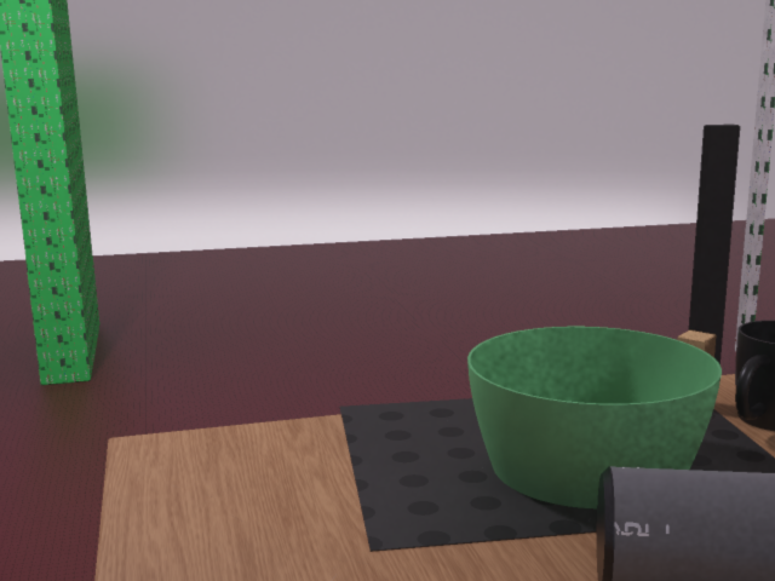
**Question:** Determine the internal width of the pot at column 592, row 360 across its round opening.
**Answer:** 181 millimeters

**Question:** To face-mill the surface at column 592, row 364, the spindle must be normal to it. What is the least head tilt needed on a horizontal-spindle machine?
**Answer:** 12 degrees

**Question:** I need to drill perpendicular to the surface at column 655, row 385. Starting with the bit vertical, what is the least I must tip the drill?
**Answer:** 76 degrees

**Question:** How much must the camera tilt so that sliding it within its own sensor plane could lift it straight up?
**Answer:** 14 degrees

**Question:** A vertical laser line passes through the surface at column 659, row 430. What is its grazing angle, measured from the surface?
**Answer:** 10 degrees

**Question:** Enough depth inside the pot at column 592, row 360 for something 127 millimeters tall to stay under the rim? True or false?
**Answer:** False

